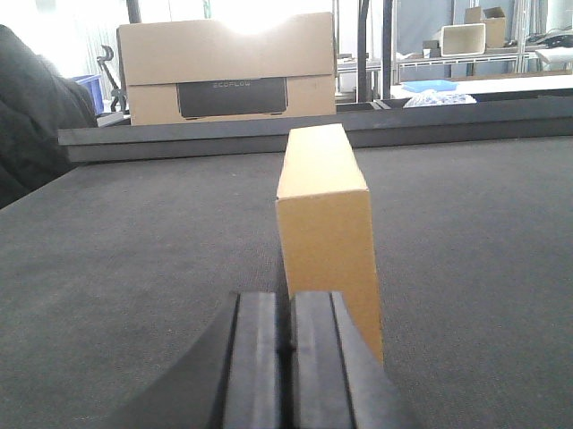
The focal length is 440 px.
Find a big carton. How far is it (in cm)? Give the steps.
Pixel: (226, 79)
Edge pixels: (124, 76), (333, 62)
Size in the image = sqrt((333 - 124)**2 + (76 - 62)**2) = 209 px
True size ~ 45.8 cm
Depth = focal length * true size / size in the image = 440 * 45.8 / 209 = 96.4 cm
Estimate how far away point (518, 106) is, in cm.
94.2
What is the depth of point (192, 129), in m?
0.983
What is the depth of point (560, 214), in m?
0.555
